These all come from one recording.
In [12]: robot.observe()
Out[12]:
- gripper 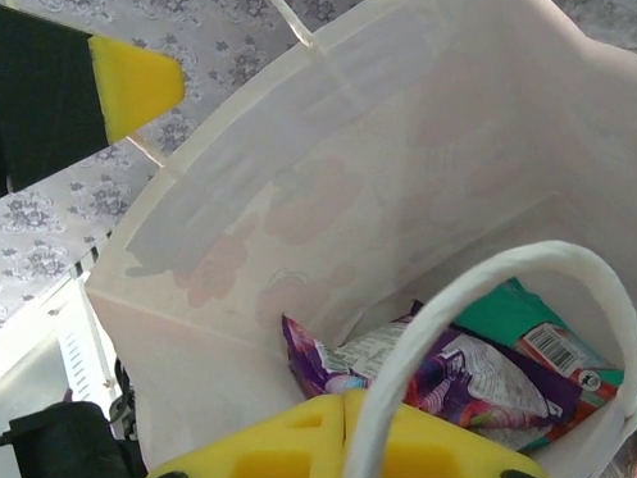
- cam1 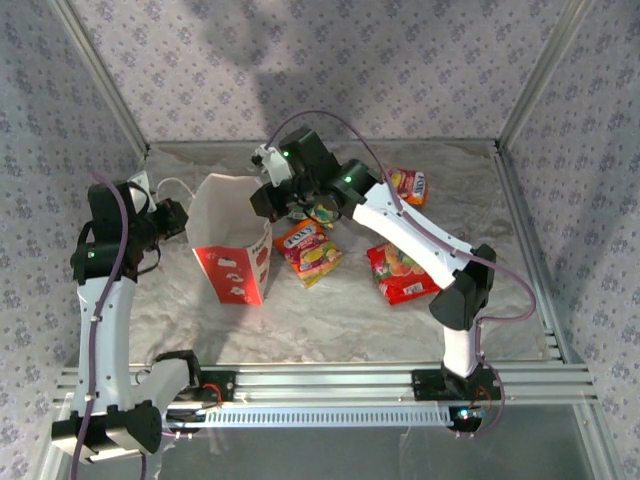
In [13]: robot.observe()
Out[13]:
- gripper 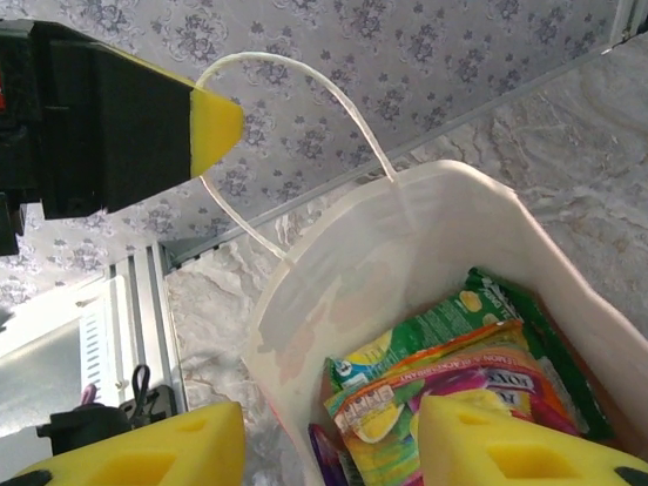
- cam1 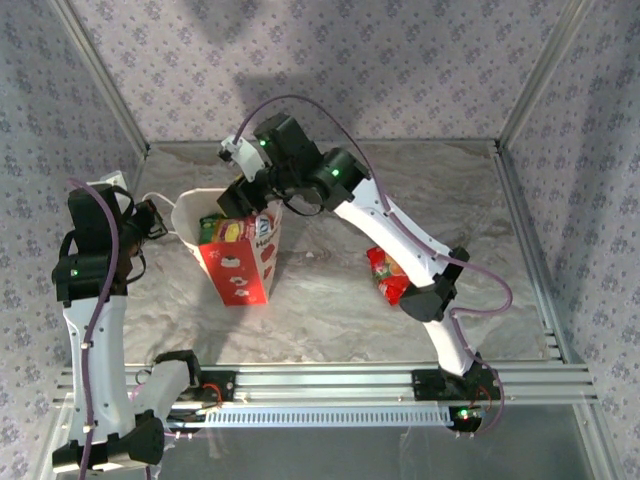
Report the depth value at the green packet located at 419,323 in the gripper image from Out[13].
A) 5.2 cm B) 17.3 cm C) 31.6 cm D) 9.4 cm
C
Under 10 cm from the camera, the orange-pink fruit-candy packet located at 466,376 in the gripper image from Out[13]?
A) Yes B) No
B
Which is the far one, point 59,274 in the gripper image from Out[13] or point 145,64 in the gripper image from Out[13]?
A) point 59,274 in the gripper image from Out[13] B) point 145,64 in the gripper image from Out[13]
A
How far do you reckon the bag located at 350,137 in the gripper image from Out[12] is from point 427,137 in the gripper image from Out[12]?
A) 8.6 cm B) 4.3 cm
B
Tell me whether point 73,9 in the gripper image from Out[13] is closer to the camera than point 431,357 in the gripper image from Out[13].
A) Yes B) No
B
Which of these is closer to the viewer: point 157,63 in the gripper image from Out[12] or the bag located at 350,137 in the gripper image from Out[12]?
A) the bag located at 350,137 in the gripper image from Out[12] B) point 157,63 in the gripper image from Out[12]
B
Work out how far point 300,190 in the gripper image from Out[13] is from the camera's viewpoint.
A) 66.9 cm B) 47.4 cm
A
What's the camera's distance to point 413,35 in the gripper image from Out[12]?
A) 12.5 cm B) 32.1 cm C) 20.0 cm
C
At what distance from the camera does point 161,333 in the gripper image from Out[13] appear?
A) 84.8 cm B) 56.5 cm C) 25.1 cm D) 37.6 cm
B
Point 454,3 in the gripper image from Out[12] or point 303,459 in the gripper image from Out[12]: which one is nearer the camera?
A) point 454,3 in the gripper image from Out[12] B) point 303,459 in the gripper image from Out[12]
B
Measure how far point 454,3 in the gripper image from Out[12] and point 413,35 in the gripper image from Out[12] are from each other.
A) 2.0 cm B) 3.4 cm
A
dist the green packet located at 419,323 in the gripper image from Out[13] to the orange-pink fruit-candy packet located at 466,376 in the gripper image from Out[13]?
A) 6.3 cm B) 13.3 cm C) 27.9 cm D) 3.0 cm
A
